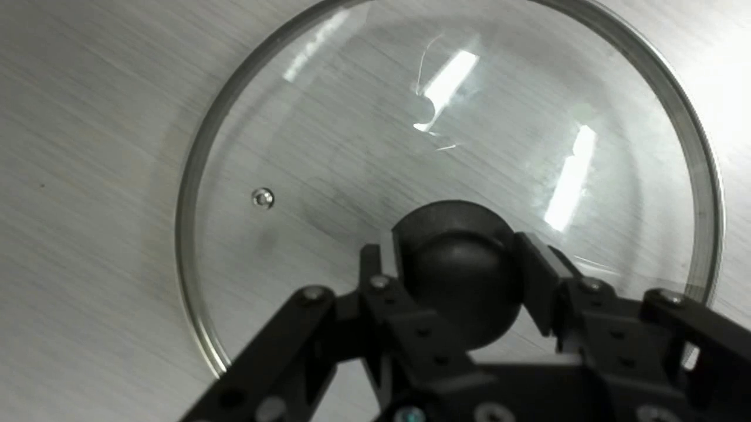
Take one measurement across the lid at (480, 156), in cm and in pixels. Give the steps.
Real size: about 23.3 cm
Endpoints: (180, 200), (699, 125)
Size in the image = sqrt((699 - 180)^2 + (200 - 125)^2) = 524 px
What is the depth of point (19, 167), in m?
0.230
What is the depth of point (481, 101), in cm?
21.5
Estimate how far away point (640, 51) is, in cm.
18.4
